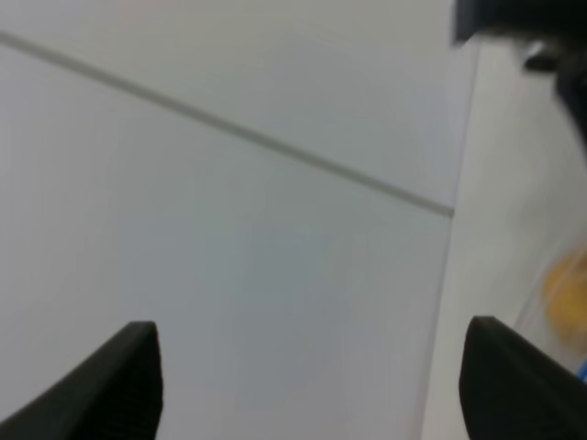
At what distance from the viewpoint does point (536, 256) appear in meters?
0.48

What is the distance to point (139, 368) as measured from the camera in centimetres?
10.7

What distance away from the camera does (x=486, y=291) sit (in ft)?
1.71

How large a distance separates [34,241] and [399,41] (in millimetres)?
455

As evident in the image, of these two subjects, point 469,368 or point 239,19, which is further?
point 239,19

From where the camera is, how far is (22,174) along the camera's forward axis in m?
0.48

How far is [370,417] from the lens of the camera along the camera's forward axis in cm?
54.1

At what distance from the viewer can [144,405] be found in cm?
11.0

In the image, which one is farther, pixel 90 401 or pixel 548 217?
pixel 548 217

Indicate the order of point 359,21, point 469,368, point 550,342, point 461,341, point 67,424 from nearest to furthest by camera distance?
point 67,424
point 469,368
point 550,342
point 461,341
point 359,21

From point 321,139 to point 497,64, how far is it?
0.708ft

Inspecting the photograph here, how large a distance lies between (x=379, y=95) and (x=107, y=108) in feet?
0.98

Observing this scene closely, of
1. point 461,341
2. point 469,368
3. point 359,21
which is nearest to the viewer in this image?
point 469,368

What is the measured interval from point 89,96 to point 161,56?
3.27 inches

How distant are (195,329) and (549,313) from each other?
295mm

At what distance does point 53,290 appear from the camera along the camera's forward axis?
460 millimetres

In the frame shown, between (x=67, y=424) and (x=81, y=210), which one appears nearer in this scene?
(x=67, y=424)

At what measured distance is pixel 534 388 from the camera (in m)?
0.09

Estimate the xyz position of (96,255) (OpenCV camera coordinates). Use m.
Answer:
(-0.173, 0.027, 0.481)

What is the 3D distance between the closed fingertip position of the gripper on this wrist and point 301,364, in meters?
0.42

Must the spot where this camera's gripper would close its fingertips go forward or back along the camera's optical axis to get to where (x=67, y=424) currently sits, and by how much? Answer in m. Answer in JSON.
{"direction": "back", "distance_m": 0.042}

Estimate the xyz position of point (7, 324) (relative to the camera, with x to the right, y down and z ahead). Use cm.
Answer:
(-22.9, 7.9, 44.3)

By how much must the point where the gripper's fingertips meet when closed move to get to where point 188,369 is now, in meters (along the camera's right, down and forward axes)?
(-0.098, 0.096, 0.359)

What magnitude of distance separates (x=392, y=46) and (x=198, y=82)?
241mm

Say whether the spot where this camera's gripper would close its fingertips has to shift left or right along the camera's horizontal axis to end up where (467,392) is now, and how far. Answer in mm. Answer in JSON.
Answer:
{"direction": "right", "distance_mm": 33}

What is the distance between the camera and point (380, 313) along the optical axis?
57.9 cm

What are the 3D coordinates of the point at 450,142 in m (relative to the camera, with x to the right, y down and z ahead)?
(0.178, -0.095, 0.653)
